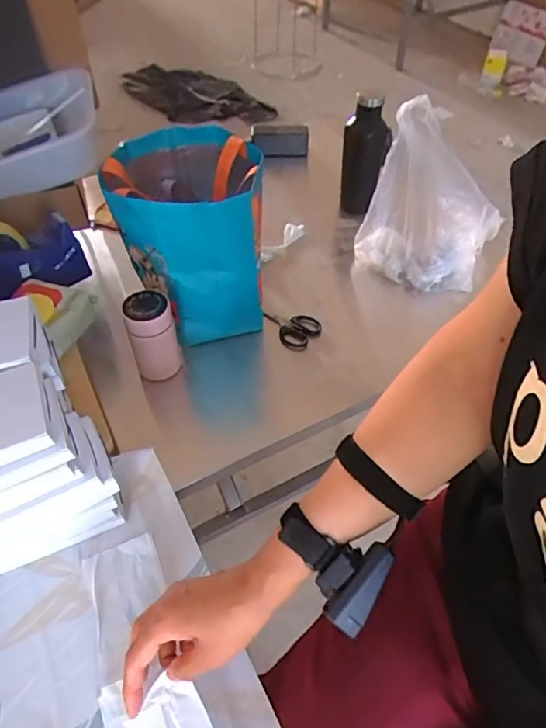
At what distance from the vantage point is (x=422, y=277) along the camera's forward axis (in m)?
0.872

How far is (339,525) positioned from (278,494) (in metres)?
0.517

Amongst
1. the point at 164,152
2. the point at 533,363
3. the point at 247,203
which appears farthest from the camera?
the point at 164,152

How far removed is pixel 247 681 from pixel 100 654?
139mm

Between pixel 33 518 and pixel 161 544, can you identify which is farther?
pixel 161 544

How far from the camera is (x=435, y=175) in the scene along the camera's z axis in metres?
0.808

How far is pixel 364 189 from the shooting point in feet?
3.382

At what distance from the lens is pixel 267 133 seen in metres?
1.187

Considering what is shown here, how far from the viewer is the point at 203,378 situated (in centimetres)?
79.8

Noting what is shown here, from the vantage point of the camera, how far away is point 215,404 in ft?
2.665

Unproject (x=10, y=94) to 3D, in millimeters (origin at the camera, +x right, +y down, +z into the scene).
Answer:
(-540, -554, 1042)

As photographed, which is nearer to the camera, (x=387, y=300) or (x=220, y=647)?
(x=220, y=647)

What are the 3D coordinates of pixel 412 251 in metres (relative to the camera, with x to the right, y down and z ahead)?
(0.239, -0.194, 0.871)

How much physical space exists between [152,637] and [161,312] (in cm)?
39.6

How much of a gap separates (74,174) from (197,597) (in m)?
0.769

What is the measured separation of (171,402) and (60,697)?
41.2 centimetres

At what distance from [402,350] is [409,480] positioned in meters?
0.429

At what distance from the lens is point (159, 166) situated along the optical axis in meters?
0.801

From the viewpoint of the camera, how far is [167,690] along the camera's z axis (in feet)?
1.410

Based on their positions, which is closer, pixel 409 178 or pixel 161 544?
pixel 161 544

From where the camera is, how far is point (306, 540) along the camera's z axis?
1.267 ft

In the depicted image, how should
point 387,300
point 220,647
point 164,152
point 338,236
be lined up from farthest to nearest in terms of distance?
point 338,236 → point 387,300 → point 164,152 → point 220,647

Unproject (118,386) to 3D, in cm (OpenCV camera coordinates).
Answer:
(-25.5, 3.6, 83.7)
